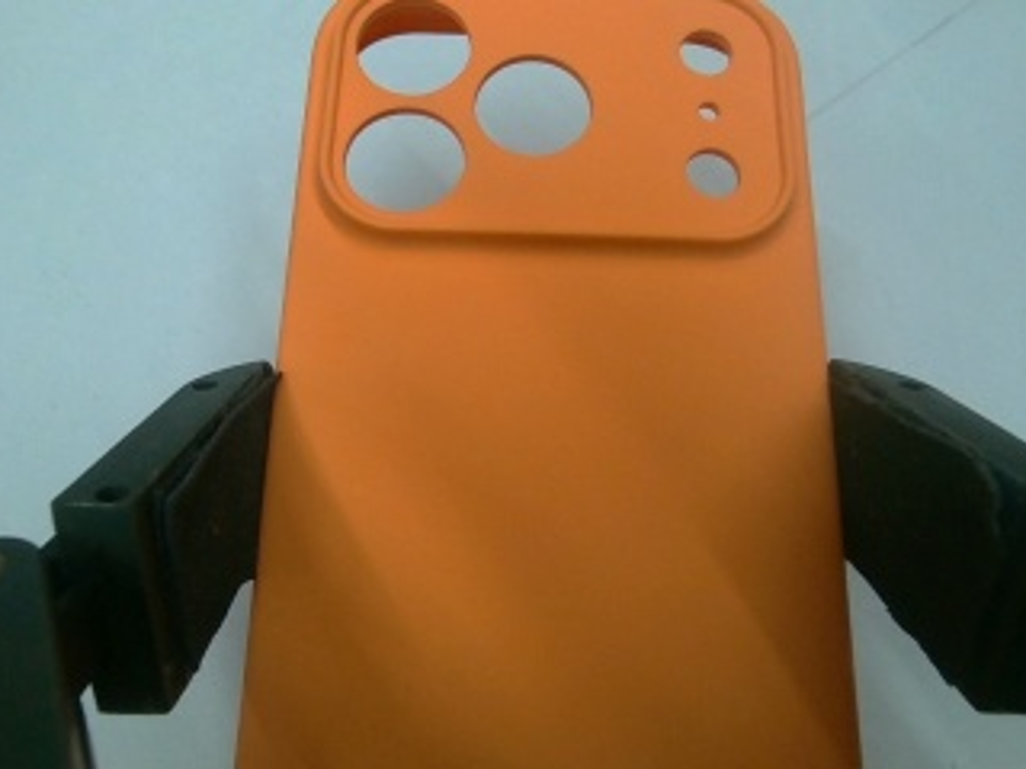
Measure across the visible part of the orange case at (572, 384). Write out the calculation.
Physical span: about 6.6 cm
Endpoints: (283, 384), (825, 384)
Apparent span = 825 - 283 = 542 px
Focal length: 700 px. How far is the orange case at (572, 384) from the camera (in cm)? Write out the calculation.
Distance from the camera = focal length * physical span / apparent span = 700 * 6.6 / 542 = 8.5 cm
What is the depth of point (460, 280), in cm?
8.6
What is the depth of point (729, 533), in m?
0.080
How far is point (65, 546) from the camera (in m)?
0.059
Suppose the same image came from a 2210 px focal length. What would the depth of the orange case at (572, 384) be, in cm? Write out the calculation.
Distance from the camera = focal length * physical span / apparent span = 2210 * 6.6 / 542 = 26.9 cm
